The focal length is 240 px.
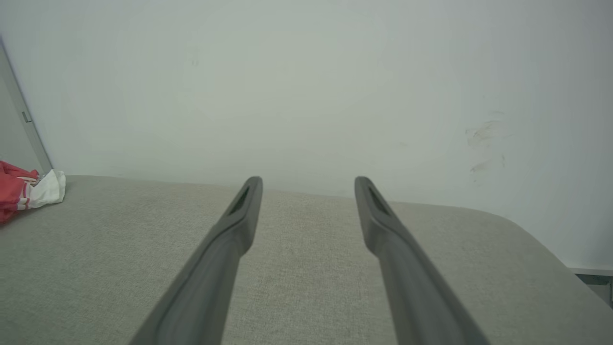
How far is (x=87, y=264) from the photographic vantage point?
0.28 metres

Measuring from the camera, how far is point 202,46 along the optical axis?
57.6 centimetres

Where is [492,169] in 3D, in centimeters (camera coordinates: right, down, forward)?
(47.9, -0.3, 58.6)

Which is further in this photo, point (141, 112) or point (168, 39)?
point (141, 112)

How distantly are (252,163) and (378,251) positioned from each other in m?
0.63

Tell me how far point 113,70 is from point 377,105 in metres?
0.72

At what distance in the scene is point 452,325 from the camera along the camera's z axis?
0.171 ft

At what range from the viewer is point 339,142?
24.31 inches

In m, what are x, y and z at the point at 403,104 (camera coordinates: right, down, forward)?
(0.238, -0.160, 0.560)

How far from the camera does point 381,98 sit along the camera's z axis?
0.56 m

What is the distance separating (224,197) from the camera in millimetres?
450

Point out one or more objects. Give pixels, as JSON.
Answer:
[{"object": "garment", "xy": [19, 192]}, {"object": "grey vertical strip", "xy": [24, 115]}]

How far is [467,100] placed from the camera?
0.54 meters

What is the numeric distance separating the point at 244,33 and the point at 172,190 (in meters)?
0.40

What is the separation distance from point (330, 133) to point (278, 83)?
182 mm

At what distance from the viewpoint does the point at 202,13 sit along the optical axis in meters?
0.55

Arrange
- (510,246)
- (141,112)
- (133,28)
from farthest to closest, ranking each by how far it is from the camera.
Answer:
(141,112) > (133,28) > (510,246)

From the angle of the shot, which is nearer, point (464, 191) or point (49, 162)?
point (464, 191)
